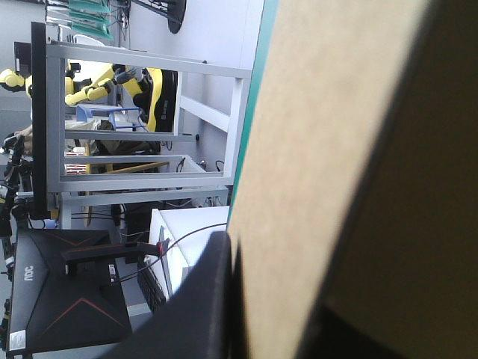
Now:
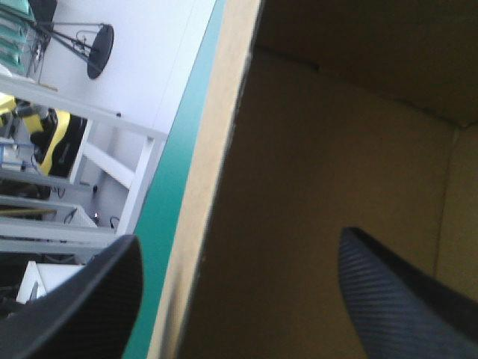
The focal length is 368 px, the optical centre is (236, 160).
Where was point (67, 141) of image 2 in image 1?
[164, 98]
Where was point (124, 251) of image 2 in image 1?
on the gripper
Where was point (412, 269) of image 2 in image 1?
on the gripper
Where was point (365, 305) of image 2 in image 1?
on the gripper
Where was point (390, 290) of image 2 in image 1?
on the gripper
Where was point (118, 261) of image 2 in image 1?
on the gripper
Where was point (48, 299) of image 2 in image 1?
on the gripper
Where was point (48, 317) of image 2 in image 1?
on the gripper
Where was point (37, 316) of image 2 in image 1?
on the gripper
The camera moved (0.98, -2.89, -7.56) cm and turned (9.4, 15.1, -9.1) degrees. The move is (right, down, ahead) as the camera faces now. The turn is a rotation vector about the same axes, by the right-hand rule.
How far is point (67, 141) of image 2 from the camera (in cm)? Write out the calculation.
Match in image 1: (164, 98)
Lens distortion: small
Corrected for the turn = (164, 98) rotated by (-9.4, -15.1, 9.1) degrees = (65, 137)
Parallax in y = 137 - 141 = -4 px, too small to triangulate
Depth ≈ 310.6 cm
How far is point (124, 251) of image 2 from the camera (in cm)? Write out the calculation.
Match in image 1: it moves with the camera, so can't triangulate
Depth ≈ 10.3 cm
